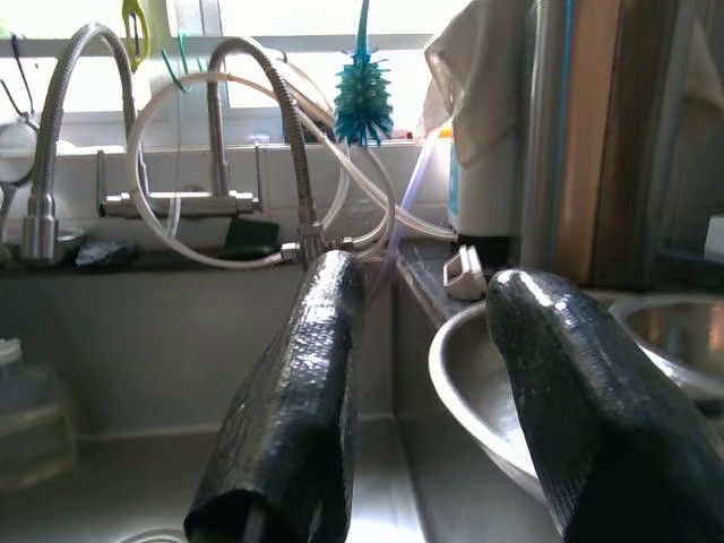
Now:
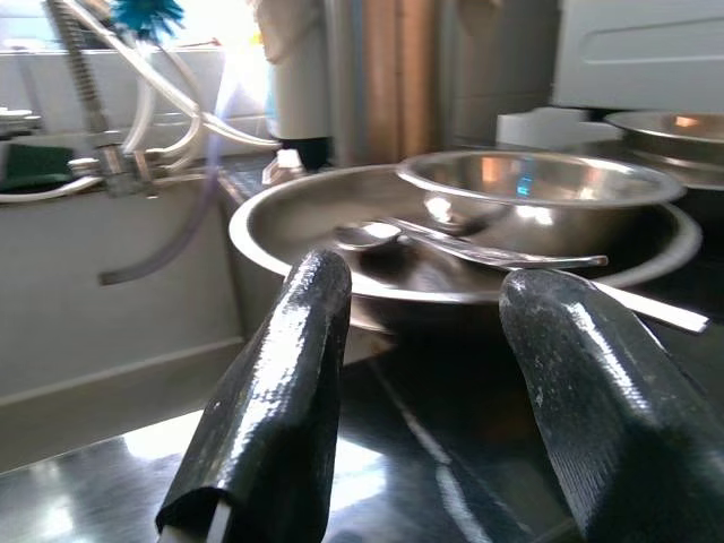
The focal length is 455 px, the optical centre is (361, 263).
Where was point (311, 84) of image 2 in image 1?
[499, 186]
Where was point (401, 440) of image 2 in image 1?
out of view
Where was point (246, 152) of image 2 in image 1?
[424, 237]
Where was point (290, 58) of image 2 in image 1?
[481, 162]
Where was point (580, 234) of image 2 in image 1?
out of view
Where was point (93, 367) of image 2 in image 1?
hidden
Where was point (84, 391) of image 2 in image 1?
hidden
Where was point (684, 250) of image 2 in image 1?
out of view
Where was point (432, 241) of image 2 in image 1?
hidden
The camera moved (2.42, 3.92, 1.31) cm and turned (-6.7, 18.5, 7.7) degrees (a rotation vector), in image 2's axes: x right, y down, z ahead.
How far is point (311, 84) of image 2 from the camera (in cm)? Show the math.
Same point in image 1: (499, 186)
Lens distortion: small
Without the rotation = (499, 186) rotated by (6.7, -18.5, -7.7) degrees = (335, 126)
Disparity in y = 126 - 84 = 42 px
Pixels from centre = 126 - 263 = -137 px
Depth = (focal length * move down - pixels from centre * move ahead) / disparity = (455 * 3.92 - (-137) * 1.31) / 42 = (1783.6 - (-179.47)) / 42 = 1963.07 / 42 = 46.7 cm
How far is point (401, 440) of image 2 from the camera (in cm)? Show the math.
Same point in image 1: out of view, so can't triangulate
Estimated depth ≈ 12.7 cm
